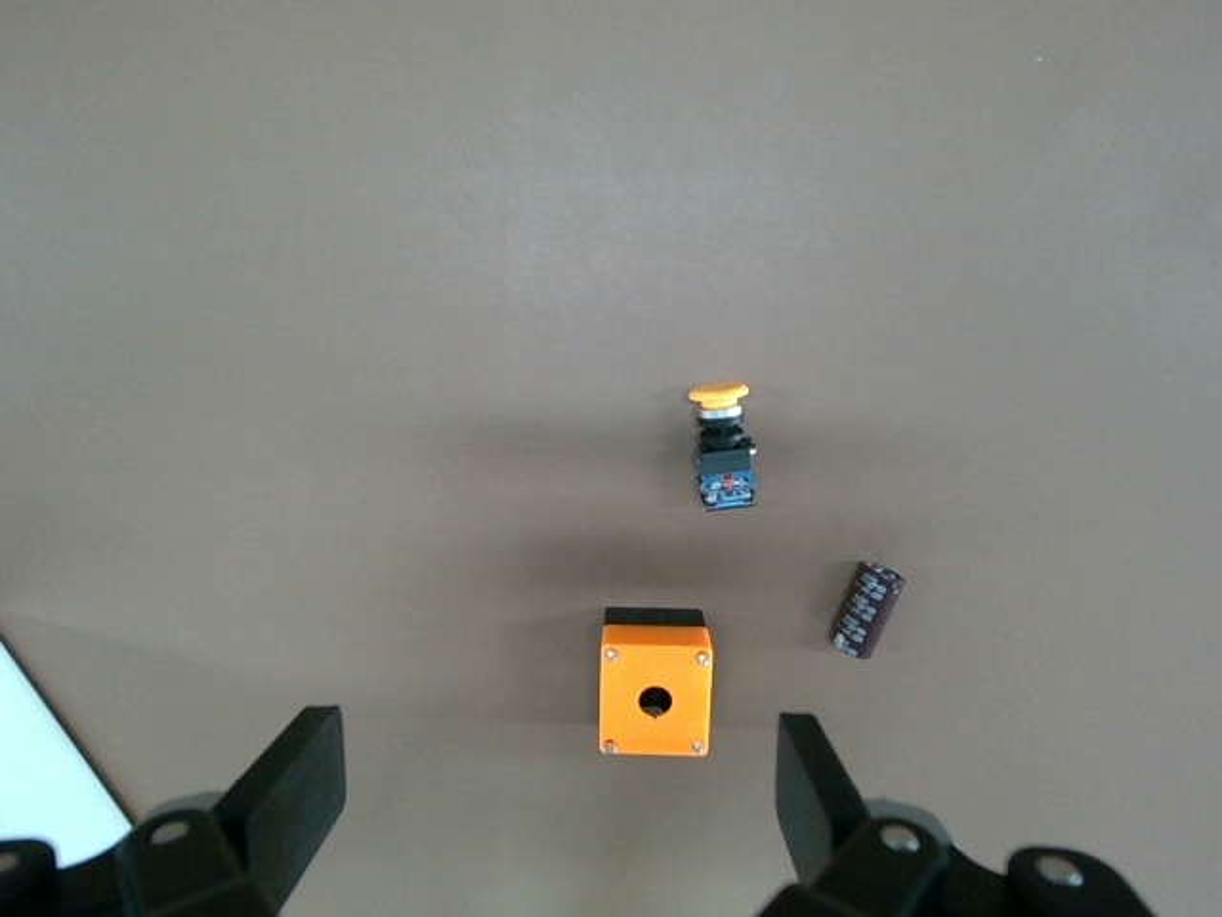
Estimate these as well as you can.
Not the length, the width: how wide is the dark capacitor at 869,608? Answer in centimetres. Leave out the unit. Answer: 3.1
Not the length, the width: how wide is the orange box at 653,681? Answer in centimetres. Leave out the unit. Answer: 7.4
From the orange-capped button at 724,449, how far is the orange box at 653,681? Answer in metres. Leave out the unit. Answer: 0.156
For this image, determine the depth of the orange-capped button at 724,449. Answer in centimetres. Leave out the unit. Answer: 48.0
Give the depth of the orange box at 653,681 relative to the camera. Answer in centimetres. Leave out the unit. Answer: 47.6
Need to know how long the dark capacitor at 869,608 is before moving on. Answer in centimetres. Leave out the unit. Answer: 6.5
